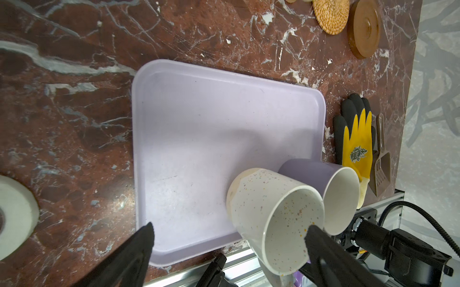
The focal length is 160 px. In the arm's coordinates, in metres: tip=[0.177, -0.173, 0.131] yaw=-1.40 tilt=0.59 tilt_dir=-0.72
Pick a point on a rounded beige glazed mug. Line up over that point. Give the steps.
Rounded beige glazed mug: at (273, 205)
Going straight down, the gripper lands at: (181, 177)
Offset right in the image: about 0.070 m
Offset up in the image: about -0.015 m
Image right, in the arm's axes = (cos(yaw), sin(yaw)) = (cos(-1.40), sin(-1.40)) = (0.170, -0.985)
Image up, in the arm's axes = (-sin(yaw), cos(yaw)) = (0.985, 0.170)
Move = offset right * image right + offset up * image up = 0.070 * (0.170, -0.985) + (-0.015) * (0.985, 0.170) = (-0.003, -0.072) m
Goal = tip + move = (0.177, -0.173) + (-0.003, -0.072) = (0.174, -0.245) m
Length of the move = sqrt((-0.003)^2 + (-0.072)^2) = 0.072 m
Lined up already (within 0.02 m)? 0.072 >= 0.02, so no
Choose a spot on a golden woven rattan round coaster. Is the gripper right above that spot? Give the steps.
Golden woven rattan round coaster: at (331, 10)
Going straight down, the gripper lands at: (181, 177)
Offset right in the image: about 0.271 m
Offset up in the image: about 0.252 m
Image right, in the arm's axes = (cos(yaw), sin(yaw)) = (cos(-1.40), sin(-1.40)) = (0.170, -0.985)
Image up, in the arm's axes = (-sin(yaw), cos(yaw)) = (0.985, 0.170)
Move = offset right * image right + offset up * image up = 0.271 * (0.170, -0.985) + 0.252 * (0.985, 0.170) = (0.294, -0.224) m
Goal = tip + move = (0.177, -0.173) + (0.294, -0.224) = (0.471, -0.397) m
Length of the move = sqrt(0.294^2 + (-0.224)^2) = 0.370 m
Lined up (within 0.02 m)? 0.370 >= 0.02, so no
